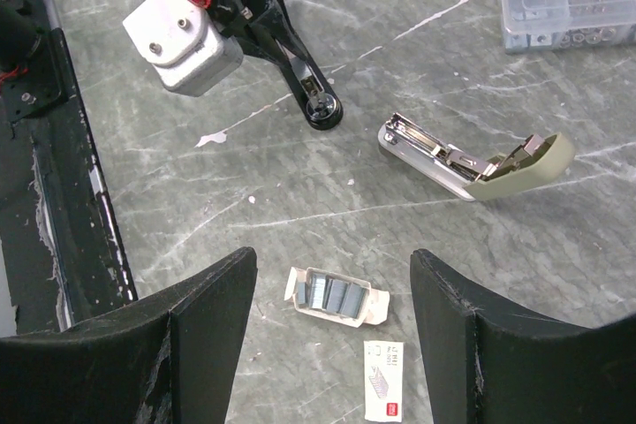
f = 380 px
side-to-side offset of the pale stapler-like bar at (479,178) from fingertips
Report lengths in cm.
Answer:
10.4 cm to the right.
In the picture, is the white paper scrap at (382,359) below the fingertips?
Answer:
Yes.
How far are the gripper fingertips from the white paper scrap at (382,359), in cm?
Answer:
16.5 cm.
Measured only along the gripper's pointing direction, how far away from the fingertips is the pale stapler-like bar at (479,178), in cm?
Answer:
12.2 cm.
